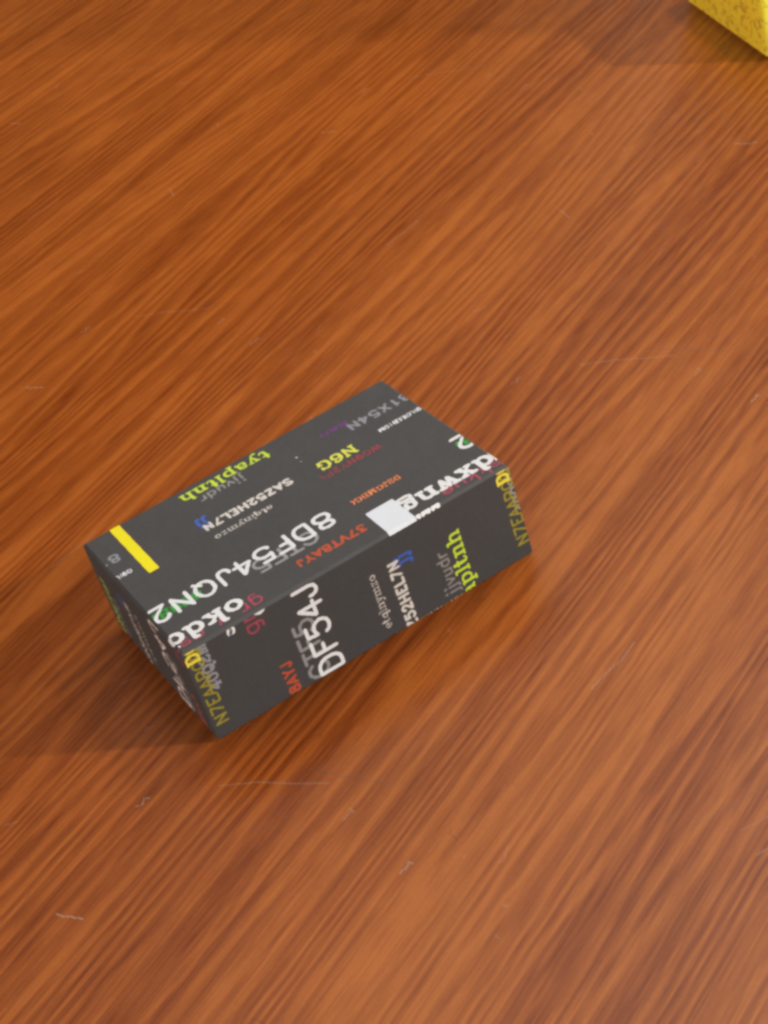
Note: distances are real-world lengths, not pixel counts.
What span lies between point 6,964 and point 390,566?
0.143 m

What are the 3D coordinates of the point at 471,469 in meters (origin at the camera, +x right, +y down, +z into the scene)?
(0.024, -0.012, 0.516)

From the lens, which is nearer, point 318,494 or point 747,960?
point 747,960

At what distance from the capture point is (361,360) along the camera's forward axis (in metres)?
0.645

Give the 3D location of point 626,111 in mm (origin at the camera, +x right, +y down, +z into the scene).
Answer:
(97, -159, 747)

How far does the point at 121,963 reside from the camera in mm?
445

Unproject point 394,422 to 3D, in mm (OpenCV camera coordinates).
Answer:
(3, -26, 546)

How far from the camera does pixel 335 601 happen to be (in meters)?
0.502

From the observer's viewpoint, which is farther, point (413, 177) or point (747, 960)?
point (413, 177)

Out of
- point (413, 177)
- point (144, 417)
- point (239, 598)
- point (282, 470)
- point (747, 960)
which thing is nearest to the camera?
point (747, 960)

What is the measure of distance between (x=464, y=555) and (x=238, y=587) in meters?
0.064

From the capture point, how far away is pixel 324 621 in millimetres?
503

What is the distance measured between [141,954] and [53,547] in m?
0.189

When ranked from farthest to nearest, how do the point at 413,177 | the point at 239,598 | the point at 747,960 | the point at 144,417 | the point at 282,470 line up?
the point at 413,177
the point at 144,417
the point at 282,470
the point at 239,598
the point at 747,960

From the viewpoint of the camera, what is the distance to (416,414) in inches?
21.51

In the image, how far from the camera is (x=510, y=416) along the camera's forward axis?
1.938 ft

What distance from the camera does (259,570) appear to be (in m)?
0.504

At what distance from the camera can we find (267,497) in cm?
53.2

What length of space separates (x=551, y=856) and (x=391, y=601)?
0.101m

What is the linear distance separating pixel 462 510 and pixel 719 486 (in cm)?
7.7

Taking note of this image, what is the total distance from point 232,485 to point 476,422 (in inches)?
3.59

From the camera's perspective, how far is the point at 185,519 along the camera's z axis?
53.5 cm
